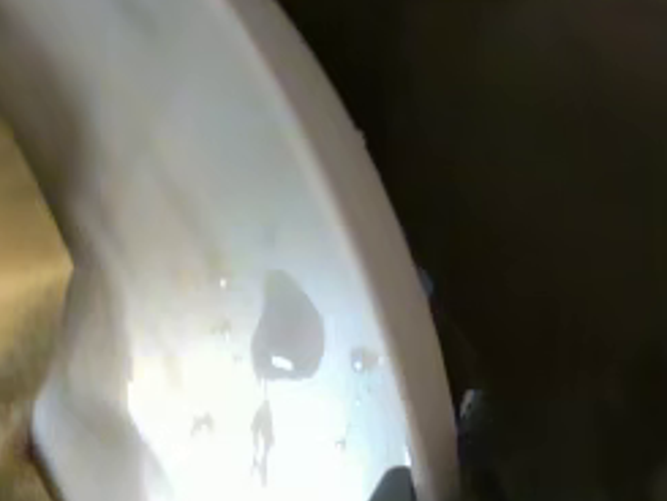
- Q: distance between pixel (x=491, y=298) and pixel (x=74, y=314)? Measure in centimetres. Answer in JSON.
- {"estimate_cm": 7.3}
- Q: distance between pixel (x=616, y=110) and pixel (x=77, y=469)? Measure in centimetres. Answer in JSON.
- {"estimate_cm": 10.9}
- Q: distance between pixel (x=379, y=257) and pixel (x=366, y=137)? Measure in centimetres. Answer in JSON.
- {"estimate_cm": 2.1}
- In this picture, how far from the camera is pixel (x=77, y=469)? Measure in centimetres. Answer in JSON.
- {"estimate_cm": 15.4}
